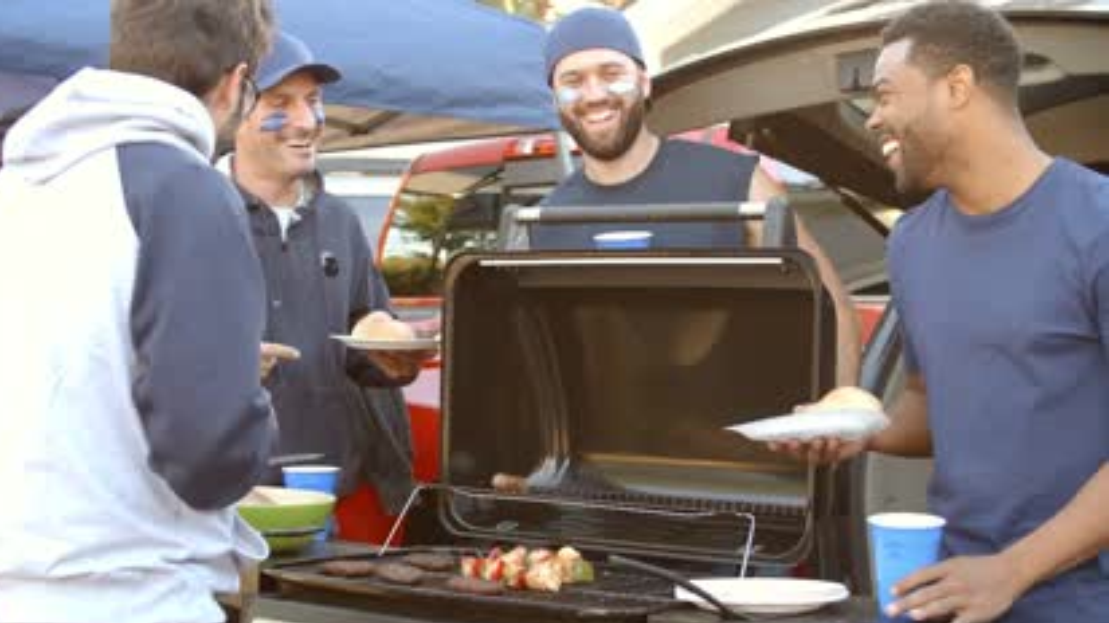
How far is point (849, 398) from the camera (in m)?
2.768
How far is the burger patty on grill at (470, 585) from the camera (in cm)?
294.5
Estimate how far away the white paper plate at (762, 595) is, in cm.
271.9
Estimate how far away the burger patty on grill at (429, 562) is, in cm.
321.7
